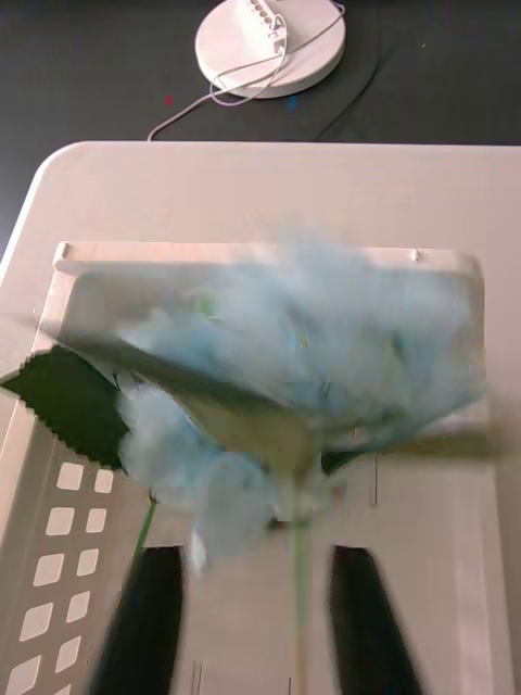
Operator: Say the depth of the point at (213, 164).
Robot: 0.43m.
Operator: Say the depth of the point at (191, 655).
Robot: 0.27m.
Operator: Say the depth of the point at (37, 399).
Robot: 0.21m.
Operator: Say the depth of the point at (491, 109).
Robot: 1.38m.
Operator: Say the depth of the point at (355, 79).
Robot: 1.49m.
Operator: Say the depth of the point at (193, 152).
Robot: 0.43m.
